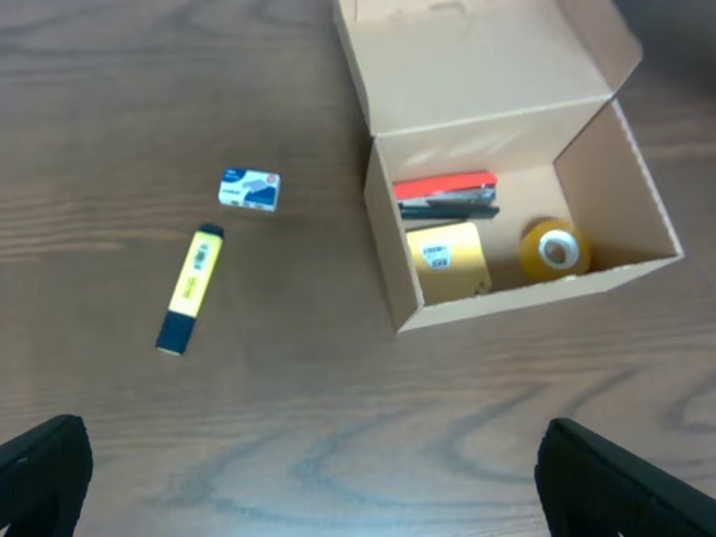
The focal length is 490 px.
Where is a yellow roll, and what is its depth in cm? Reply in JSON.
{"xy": [554, 248], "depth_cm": 42.6}
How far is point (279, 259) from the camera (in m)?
0.443
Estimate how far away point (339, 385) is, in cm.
41.1
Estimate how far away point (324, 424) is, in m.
0.401
